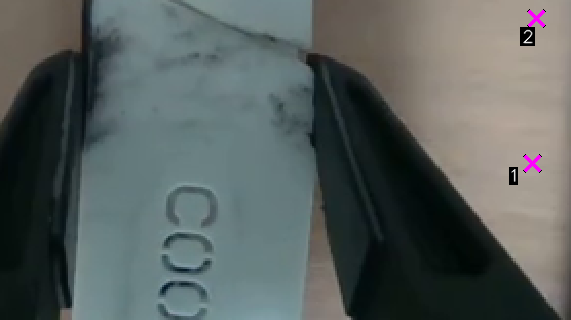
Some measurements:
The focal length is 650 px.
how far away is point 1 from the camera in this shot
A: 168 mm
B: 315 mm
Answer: A
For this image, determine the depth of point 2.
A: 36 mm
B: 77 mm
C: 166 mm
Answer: C
